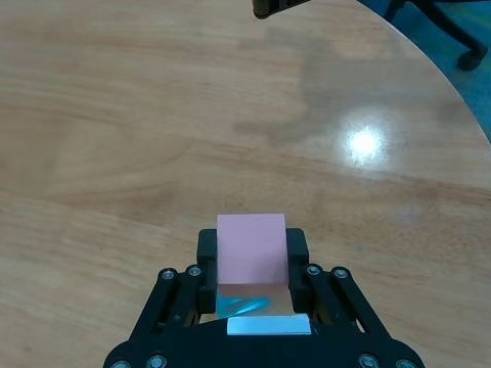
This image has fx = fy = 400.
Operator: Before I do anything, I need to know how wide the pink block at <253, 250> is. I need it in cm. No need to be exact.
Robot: 3 cm
